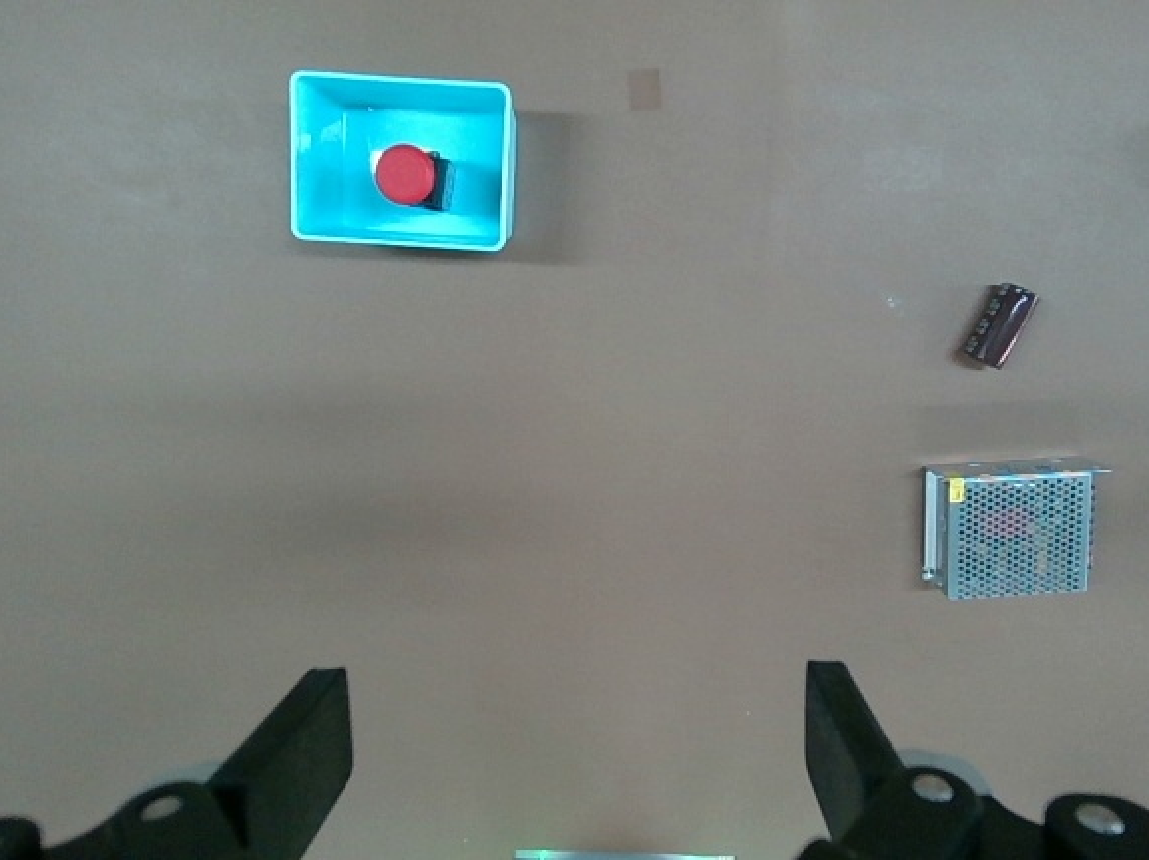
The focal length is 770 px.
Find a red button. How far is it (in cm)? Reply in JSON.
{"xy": [407, 168], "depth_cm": 49.7}
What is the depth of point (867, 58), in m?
0.558
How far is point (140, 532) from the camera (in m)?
0.622
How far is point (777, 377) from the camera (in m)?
0.599
